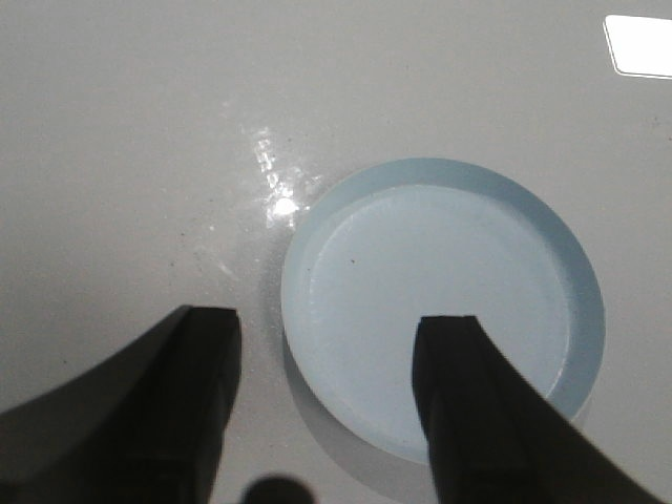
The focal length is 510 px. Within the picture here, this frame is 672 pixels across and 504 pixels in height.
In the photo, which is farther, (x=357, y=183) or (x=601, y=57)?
(x=601, y=57)

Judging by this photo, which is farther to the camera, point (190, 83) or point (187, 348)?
point (190, 83)

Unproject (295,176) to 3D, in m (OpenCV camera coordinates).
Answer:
(-0.028, -0.035, 0.344)

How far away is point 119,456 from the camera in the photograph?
74mm

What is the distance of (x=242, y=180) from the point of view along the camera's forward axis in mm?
340

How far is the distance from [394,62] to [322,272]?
183 mm

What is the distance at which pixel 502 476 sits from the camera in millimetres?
73

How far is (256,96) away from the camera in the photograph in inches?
14.71

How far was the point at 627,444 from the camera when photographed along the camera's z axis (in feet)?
0.920

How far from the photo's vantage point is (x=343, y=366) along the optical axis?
288mm

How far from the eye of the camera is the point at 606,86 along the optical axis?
0.397 meters

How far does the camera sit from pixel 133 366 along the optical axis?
0.285ft

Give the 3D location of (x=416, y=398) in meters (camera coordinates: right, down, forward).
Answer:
(0.017, 0.036, 0.111)

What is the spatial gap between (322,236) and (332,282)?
32 millimetres

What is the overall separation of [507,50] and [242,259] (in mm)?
267

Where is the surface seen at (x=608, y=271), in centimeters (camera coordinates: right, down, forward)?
(17.1, 2.7, 32.6)

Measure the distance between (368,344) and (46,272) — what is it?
0.192 metres

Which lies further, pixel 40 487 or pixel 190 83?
pixel 190 83

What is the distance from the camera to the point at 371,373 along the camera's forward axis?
287 mm

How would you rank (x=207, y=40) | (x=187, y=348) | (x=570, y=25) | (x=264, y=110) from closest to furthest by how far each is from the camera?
(x=187, y=348), (x=264, y=110), (x=207, y=40), (x=570, y=25)

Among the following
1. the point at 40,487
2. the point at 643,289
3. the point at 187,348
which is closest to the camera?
the point at 40,487

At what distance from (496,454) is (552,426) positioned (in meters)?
0.011

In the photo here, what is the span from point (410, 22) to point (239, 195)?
20.7cm
